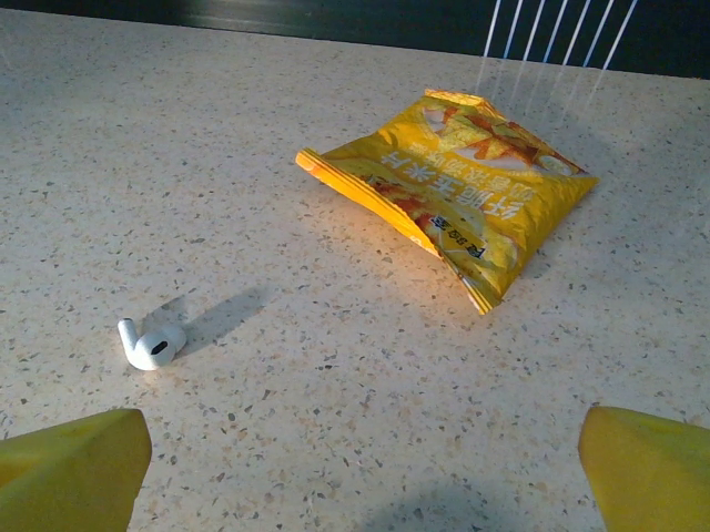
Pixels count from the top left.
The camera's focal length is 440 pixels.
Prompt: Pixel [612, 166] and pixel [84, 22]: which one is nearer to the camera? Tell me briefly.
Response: Pixel [612, 166], I think.

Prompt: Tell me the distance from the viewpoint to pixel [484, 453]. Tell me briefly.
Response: Depth: 0.163 m.

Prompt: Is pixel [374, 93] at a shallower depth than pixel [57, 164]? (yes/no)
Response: No

